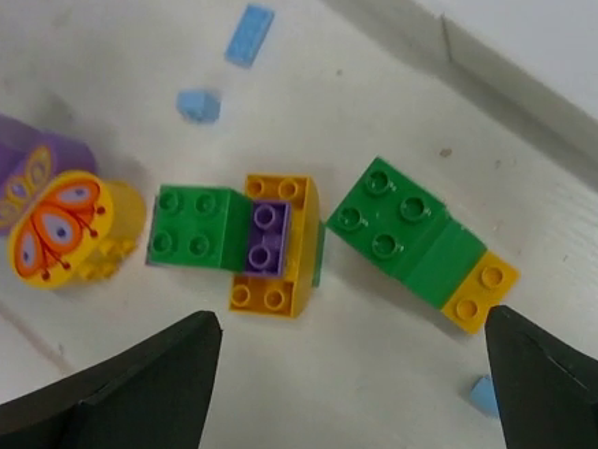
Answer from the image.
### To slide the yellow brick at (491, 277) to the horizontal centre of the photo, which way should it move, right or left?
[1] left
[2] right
1

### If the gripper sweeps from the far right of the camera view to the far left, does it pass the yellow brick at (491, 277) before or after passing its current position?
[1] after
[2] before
2

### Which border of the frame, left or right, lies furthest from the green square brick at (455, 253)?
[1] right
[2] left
2

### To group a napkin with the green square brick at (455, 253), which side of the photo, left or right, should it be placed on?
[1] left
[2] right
2

